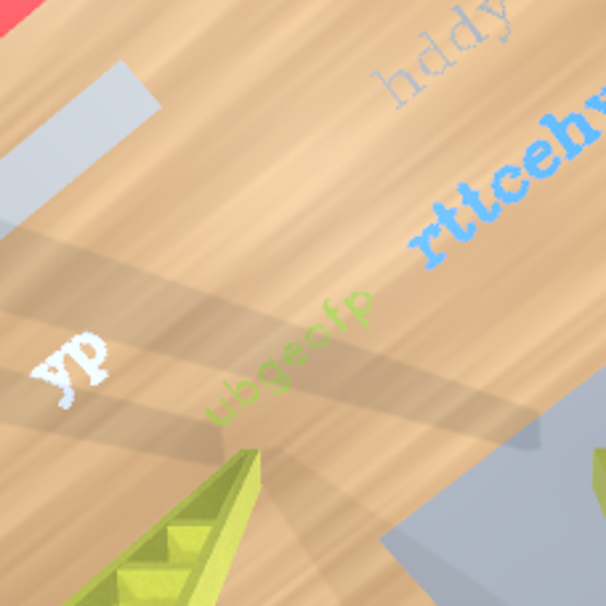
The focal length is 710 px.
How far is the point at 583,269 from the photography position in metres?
0.135

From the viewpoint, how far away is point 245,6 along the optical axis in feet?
0.425

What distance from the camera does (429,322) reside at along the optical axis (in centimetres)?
14.2

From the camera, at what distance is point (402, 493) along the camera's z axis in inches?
6.03
